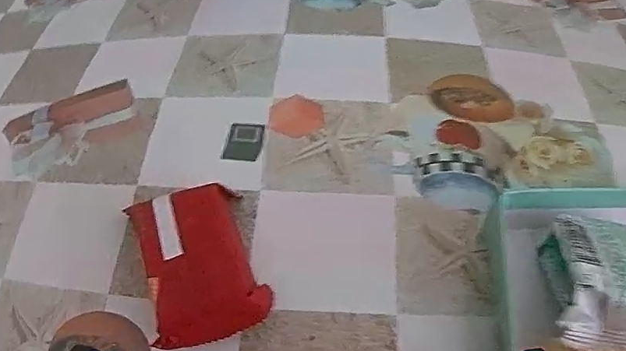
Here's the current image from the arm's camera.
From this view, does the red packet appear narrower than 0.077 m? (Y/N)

Y

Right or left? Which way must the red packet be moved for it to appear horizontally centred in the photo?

right

